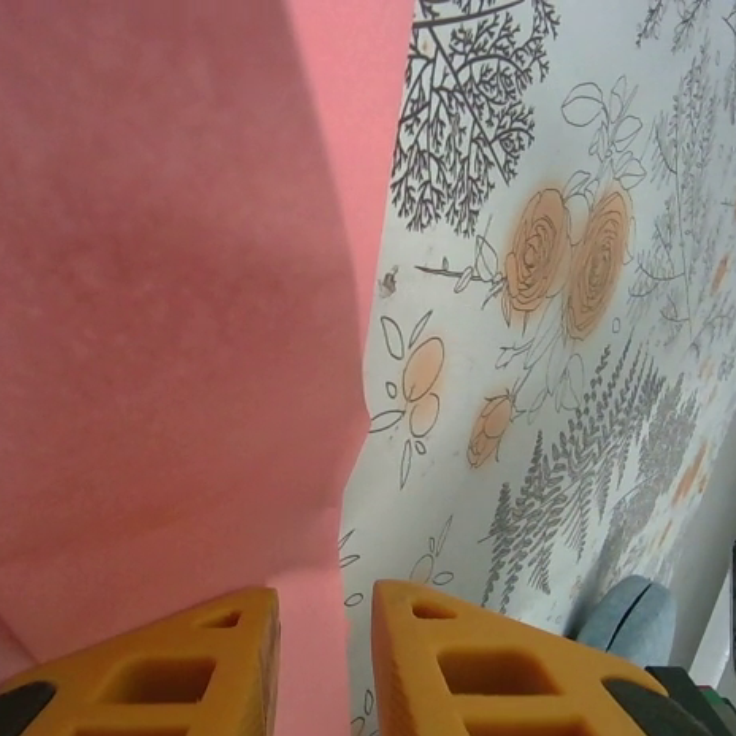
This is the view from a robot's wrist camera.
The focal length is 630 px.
Prompt: gripper to the pink paper near (102, 218): go left or go right?
Response: left

Prompt: Give the depth of the pink paper near (102, 218) relative to the camera. In inches, please. Roughly is fine. Digits only.
Response: 2

